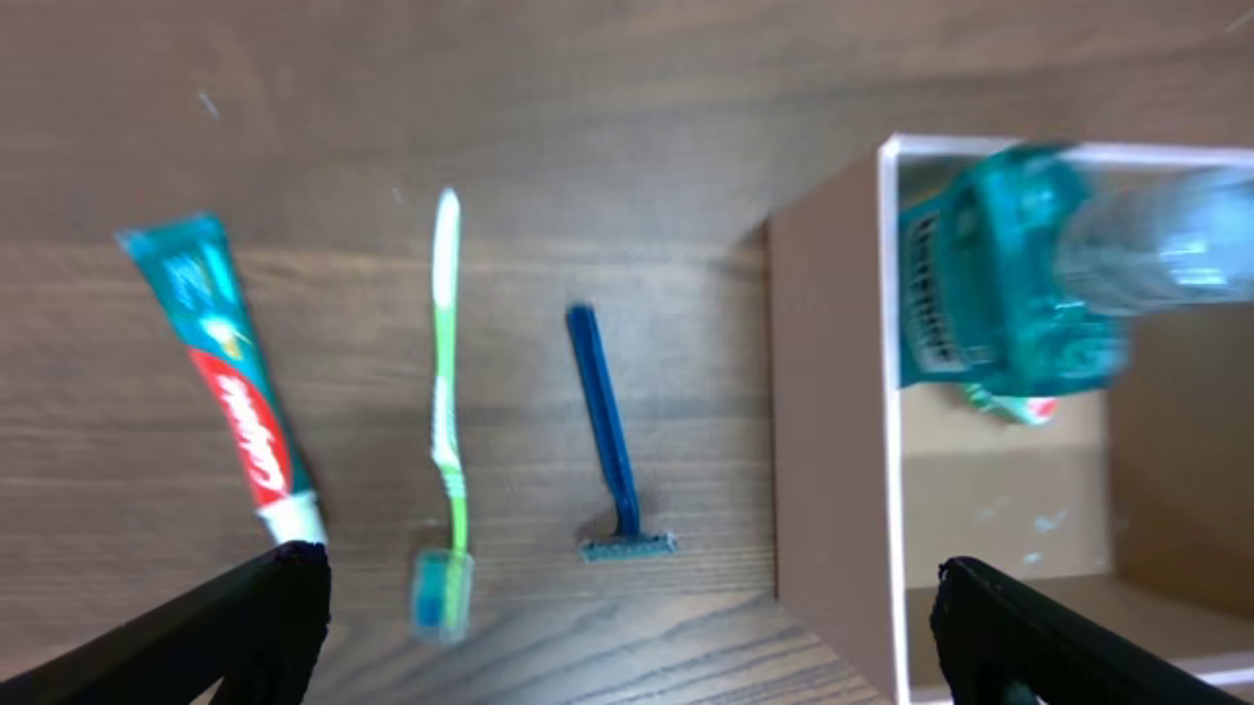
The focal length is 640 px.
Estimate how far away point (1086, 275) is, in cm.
15.7
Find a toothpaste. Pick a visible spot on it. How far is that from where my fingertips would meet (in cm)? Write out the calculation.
Where the fingertips would meet: pixel (622, 579), depth ≈ 9.5 cm
Toothpaste: pixel (181, 255), depth ≈ 25.4 cm
Ahead = object depth - fingertip depth = 25.4 - 9.5 = 15.9 cm
Right of the fingertips ≈ -18.0 cm
Down from the fingertips ≈ -7.4 cm
Straight-line distance = √(ahead² + right² + down²) = √(15.9² + (-18.0)² + (-7.4)²) = 25.1 cm
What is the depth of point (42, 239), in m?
0.26
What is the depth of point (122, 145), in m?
0.26
